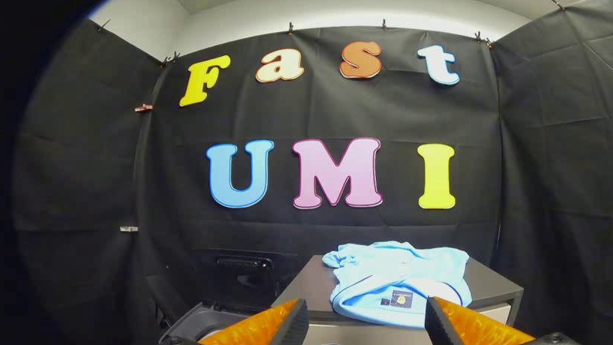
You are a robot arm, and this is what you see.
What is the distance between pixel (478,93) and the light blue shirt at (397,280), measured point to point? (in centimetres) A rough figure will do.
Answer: 112 cm
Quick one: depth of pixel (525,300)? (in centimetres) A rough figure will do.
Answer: 57 cm
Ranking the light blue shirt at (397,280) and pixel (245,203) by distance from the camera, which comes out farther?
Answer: pixel (245,203)
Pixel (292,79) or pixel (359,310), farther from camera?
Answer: pixel (292,79)
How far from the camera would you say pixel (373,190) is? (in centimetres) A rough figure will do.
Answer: 96 cm
